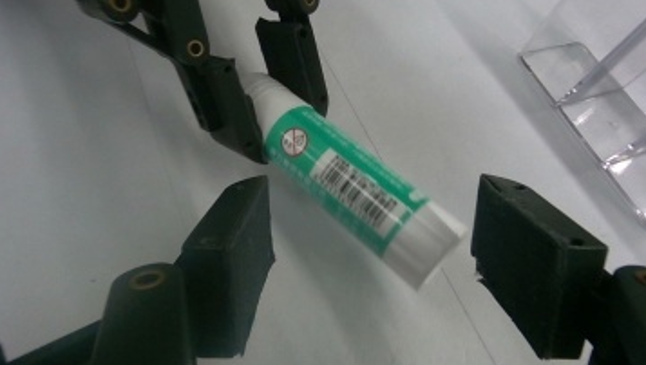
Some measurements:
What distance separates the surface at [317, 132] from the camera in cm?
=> 13.3
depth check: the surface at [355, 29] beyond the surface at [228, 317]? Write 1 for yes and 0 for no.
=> 1
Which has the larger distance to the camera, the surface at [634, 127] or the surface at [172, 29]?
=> surface at [634, 127]
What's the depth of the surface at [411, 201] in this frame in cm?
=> 11.8
